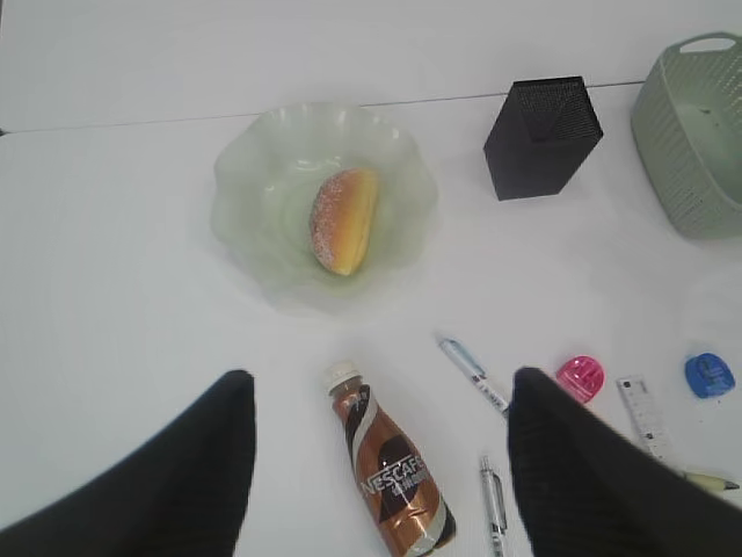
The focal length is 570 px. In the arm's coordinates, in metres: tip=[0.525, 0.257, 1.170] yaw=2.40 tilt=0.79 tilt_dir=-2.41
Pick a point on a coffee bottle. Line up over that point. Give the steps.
Coffee bottle: at (388, 476)
Where the gripper would land: (324, 489)
Offset right in the picture ≈ 0.048 m
Offset up in the picture ≈ 0.008 m
Picture right, in the arm's axes = (cos(yaw), sin(yaw)) = (cos(2.40), sin(2.40)) = (-0.737, 0.675)
Picture up, in the arm's axes = (-sin(yaw), cos(yaw)) = (-0.675, -0.737)
Move = offset right × picture right + offset up × picture up = 0.048 × (-0.737, 0.675) + 0.008 × (-0.675, -0.737) = (-0.041, 0.027) m
Target = tip + move = (0.525, 0.257) + (-0.041, 0.027) = (0.484, 0.284) m
Length of the move = √((-0.041)² + 0.027²) = 0.049 m
Lined up before moving (within 0.02 m)? 0.049 ≥ 0.02, so no
